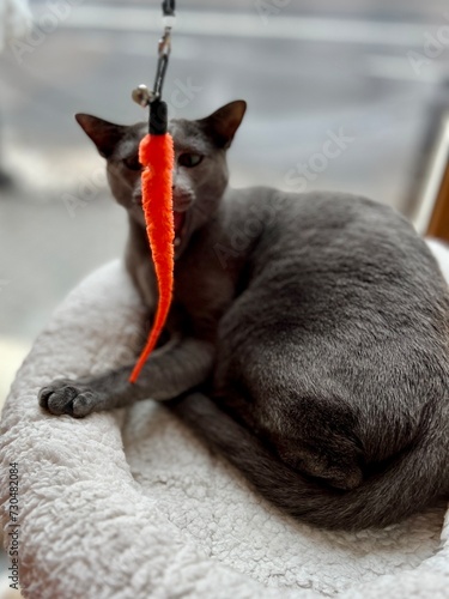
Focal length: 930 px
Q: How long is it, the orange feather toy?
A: It measures roughly 14.0 cm.
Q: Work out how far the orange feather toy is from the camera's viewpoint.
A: The orange feather toy sits about 53.4 cm away.
